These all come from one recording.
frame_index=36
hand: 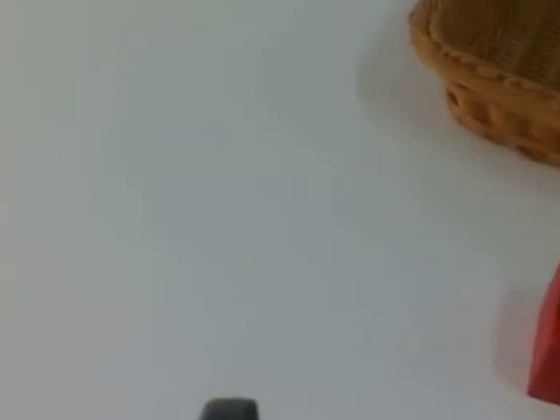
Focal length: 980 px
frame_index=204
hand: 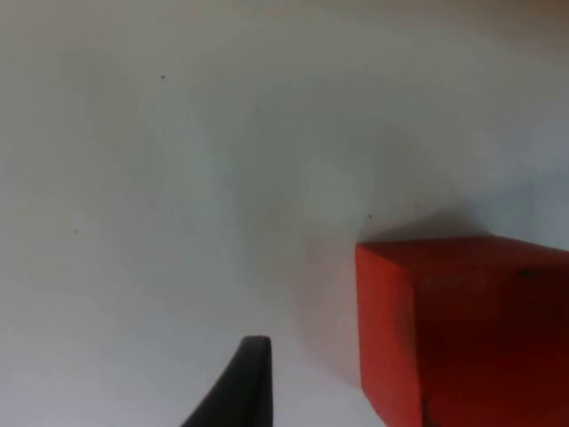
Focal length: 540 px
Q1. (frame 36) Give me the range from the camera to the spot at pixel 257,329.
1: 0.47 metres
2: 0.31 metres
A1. 1

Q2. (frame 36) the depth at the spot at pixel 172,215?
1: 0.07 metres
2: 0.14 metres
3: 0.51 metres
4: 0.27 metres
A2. 3

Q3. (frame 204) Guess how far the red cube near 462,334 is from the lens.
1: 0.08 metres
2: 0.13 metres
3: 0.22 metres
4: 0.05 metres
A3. 2

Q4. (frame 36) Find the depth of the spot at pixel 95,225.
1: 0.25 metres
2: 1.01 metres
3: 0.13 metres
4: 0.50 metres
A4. 4

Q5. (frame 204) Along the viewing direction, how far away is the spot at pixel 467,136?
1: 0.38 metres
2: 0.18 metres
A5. 2

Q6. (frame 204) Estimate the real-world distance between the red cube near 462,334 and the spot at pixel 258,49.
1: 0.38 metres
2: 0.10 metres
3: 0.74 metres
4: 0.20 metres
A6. 2

